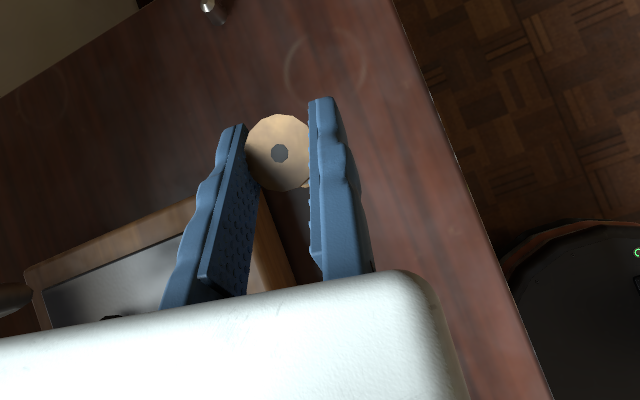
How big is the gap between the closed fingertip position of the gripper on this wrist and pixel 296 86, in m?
0.145

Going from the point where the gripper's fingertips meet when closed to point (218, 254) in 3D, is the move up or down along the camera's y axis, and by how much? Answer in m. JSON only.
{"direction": "down", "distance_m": 0.052}

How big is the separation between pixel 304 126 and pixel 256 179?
3.0cm

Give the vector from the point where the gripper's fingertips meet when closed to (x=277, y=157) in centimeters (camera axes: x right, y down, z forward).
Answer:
(-1.5, 1.8, -1.2)

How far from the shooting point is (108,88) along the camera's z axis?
0.992 ft

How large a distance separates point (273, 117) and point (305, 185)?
0.157ft

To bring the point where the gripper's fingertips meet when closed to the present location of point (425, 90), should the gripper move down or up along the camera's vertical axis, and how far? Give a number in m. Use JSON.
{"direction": "up", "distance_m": 0.054}

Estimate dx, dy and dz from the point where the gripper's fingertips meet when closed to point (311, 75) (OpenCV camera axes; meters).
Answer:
(-0.005, -0.075, 0.125)

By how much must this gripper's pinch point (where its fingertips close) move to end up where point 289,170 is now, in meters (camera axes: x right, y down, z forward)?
(-0.010, 0.023, -0.012)

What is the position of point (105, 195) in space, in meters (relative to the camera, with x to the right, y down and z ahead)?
(-0.227, -0.005, 0.308)

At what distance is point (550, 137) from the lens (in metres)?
0.828

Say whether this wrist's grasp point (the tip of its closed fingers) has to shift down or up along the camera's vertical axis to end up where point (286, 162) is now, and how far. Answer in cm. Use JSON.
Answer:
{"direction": "down", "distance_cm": 2.0}

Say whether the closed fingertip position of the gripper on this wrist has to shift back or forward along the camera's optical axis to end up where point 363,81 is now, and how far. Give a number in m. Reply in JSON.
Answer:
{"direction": "forward", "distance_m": 0.115}

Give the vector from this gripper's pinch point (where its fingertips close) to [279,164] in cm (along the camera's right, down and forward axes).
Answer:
(-1.4, 2.1, -1.2)

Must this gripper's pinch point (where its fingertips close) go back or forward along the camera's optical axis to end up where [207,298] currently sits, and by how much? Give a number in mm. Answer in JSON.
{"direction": "back", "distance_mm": 47}

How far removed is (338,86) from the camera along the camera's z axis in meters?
0.252

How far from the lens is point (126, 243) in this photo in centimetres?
24.0

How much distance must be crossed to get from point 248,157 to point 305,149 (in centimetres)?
2.5

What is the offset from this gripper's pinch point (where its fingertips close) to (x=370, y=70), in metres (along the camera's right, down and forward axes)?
(0.045, -0.074, 0.114)

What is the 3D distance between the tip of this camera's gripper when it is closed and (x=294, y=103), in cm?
14.0
